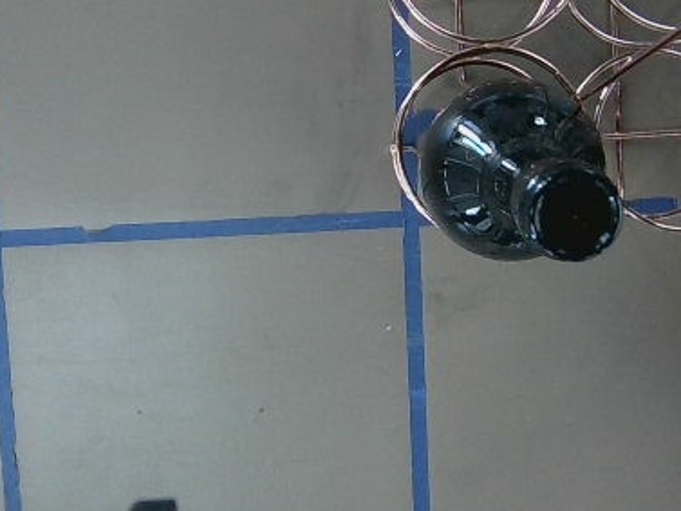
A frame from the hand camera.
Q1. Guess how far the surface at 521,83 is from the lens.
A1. 318 mm

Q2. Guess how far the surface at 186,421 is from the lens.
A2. 508 mm

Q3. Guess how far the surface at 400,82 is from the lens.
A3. 473 mm

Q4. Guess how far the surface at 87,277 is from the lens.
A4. 499 mm

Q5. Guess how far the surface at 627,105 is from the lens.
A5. 467 mm

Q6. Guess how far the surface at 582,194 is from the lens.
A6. 226 mm

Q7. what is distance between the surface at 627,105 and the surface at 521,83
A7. 178 mm

